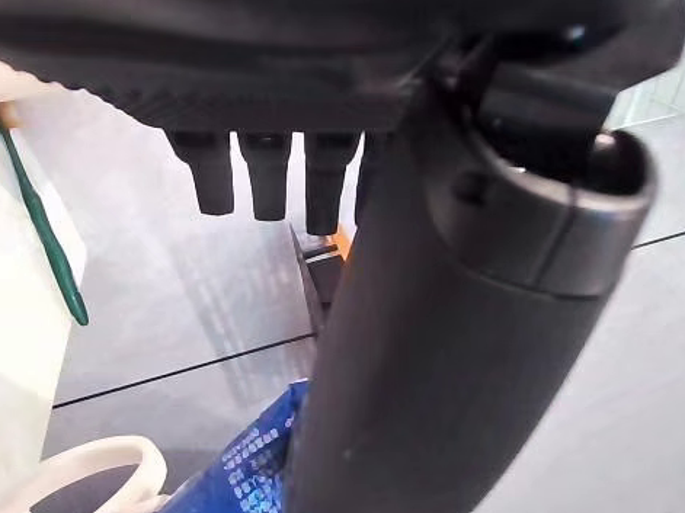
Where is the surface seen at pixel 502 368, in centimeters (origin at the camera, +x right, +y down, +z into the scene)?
(1.6, 1.1, 4.4)

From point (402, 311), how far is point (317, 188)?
0.11 meters

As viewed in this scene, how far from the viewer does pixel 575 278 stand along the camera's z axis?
4.0 cm

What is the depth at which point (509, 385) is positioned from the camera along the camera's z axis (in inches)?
1.79

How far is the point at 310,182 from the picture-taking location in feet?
0.50

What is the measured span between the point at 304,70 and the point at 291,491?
6.2cm

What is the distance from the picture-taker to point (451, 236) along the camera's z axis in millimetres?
40

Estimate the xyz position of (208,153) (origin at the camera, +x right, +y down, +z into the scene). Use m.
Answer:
(-0.039, -0.030, 0.128)

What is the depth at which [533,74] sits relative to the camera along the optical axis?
0.155 ft

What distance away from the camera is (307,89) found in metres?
0.06

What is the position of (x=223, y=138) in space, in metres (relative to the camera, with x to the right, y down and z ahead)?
(-0.034, -0.034, 0.126)

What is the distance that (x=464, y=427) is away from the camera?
0.158ft

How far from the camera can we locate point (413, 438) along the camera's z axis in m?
0.05

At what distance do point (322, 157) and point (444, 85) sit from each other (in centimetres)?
8.8

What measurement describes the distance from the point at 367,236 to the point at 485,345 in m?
0.02

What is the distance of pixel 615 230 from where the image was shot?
0.128 ft

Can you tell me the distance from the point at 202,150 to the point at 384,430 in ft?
0.34
